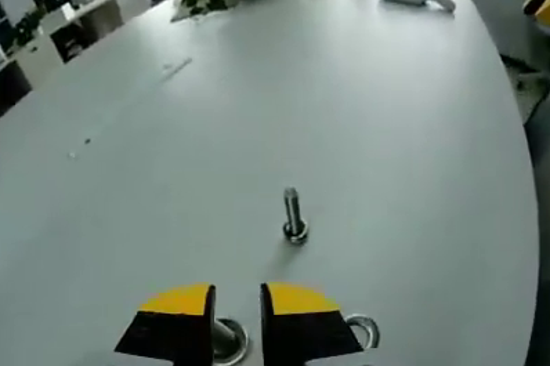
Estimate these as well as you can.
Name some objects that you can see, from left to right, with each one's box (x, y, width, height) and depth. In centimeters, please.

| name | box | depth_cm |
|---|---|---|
| green potted plant | [8, 7, 38, 45] | 236.9 |
| white cabinet | [14, 36, 50, 52] | 223.2 |
| metal bolt | [283, 188, 25, 56] | 21.8 |
| metal ring | [345, 314, 35, 37] | 16.8 |

